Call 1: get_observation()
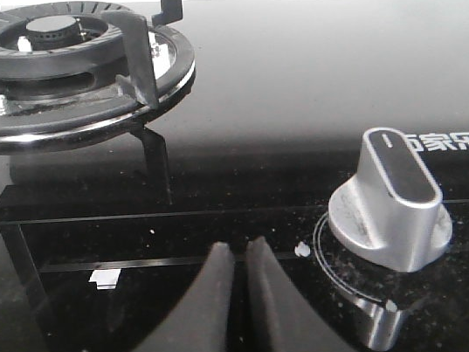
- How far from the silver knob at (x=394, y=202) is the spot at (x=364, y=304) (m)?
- 0.038 m
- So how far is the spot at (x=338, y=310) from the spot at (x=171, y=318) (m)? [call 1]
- 0.084 m
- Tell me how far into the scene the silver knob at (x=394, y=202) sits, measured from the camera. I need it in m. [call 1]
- 0.126 m
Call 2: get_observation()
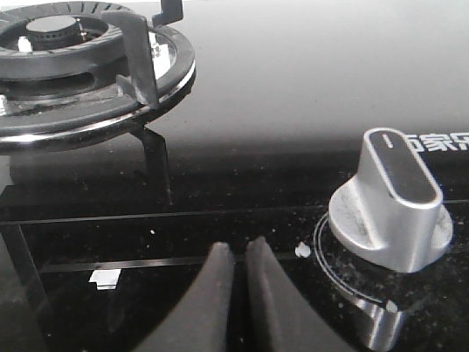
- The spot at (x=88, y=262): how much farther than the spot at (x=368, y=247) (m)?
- 0.031 m
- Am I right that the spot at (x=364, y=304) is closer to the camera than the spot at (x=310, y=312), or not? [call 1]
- nope
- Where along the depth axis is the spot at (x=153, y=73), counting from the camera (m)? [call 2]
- 0.224 m
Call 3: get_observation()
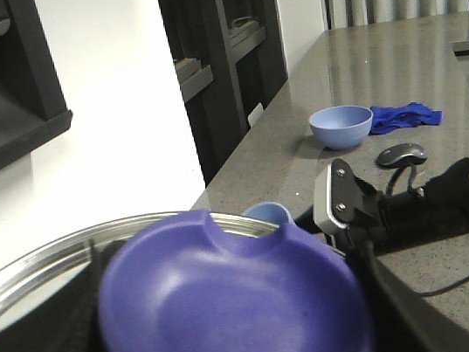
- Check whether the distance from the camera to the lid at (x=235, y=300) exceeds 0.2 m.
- nope
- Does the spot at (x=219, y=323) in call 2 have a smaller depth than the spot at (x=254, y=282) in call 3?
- yep
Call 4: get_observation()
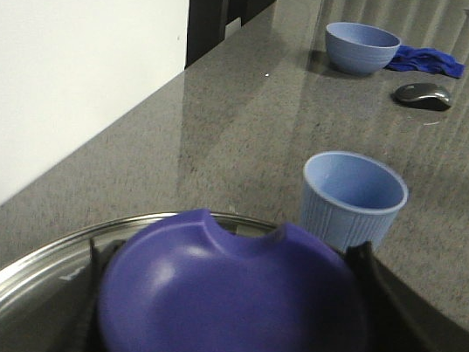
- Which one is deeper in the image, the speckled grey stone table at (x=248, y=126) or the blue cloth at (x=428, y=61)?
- the blue cloth
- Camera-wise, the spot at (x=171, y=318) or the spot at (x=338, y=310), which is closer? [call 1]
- the spot at (x=171, y=318)
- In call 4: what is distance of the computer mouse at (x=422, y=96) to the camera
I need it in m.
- 0.720 m
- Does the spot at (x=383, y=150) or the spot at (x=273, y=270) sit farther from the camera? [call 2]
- the spot at (x=383, y=150)
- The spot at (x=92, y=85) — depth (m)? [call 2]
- 0.264 m
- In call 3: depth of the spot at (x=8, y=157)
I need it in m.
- 0.414 m
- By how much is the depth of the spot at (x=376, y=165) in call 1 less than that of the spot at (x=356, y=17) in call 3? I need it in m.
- 2.228 m
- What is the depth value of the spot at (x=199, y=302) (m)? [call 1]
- 0.078 m
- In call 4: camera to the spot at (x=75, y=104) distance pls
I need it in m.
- 0.471 m
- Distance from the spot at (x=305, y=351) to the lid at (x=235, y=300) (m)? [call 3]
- 0.017 m
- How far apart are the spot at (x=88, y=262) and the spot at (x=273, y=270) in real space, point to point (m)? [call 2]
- 0.105 m
